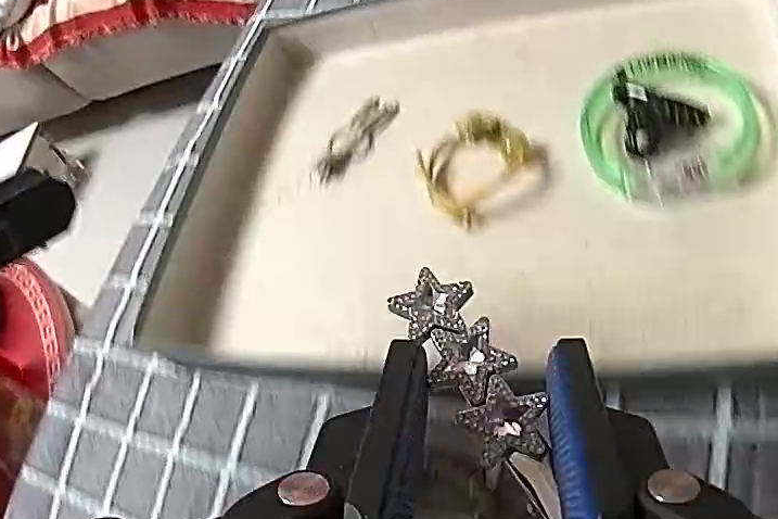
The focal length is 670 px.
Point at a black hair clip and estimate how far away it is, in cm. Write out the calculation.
Pixel: (653, 117)
Edges: (635, 158), (663, 93)
Size in the image = sqrt((663 - 635)^2 + (158 - 93)^2) = 71 px
Real size: about 3.0 cm
Depth = focal length * real size / size in the image = 670 * 3.0 / 71 = 28.3 cm
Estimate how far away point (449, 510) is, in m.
0.220
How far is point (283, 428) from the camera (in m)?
0.262
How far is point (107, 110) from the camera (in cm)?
159.5
